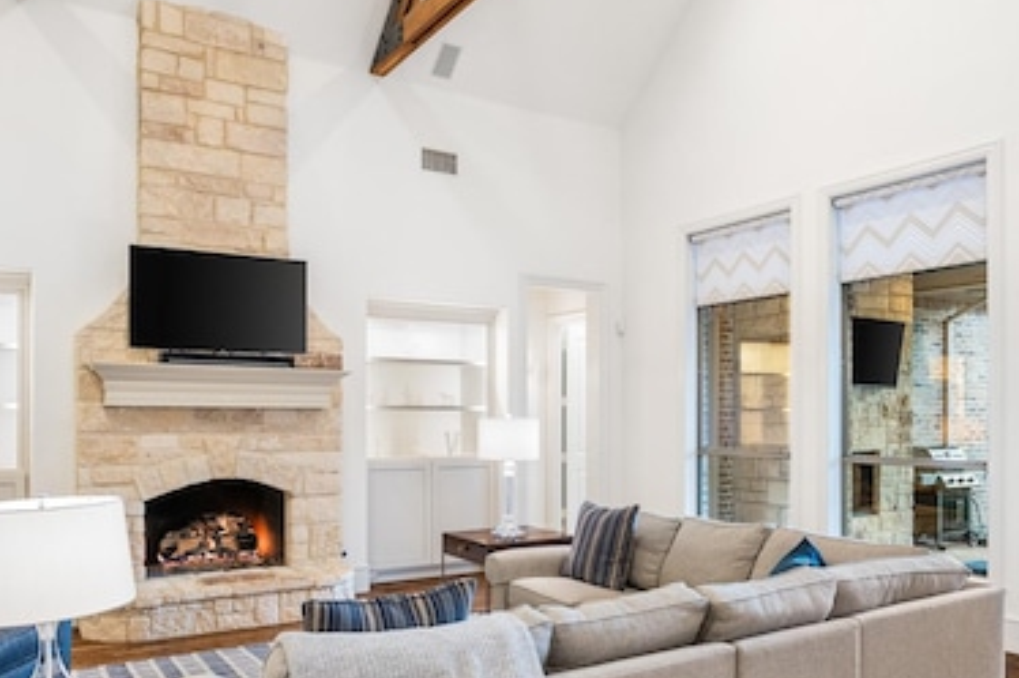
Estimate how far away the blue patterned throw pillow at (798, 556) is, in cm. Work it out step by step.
Edge pixels: (770, 572), (827, 563)
True size ≈ 23.2 cm
Size in pixels = sqrt((827 - 770)^2 + (572 - 563)^2) = 58 px
Focal length ≈ 850 px
Distance = focal length * true size / size in pixels = 850 * 23.2 / 58 = 340.0 cm
